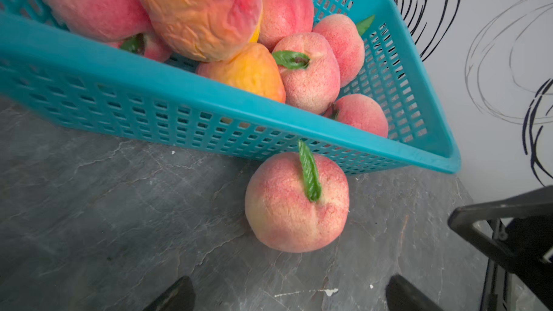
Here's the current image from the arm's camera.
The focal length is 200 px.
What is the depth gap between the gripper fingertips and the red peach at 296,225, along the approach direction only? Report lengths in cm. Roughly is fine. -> 4 cm.
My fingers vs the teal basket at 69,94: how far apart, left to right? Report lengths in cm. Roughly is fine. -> 10 cm to the left.
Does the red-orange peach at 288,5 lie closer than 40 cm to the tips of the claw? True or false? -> True.
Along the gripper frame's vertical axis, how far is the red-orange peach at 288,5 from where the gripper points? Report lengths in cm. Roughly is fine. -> 13 cm up.
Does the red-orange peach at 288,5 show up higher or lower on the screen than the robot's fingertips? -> Higher.
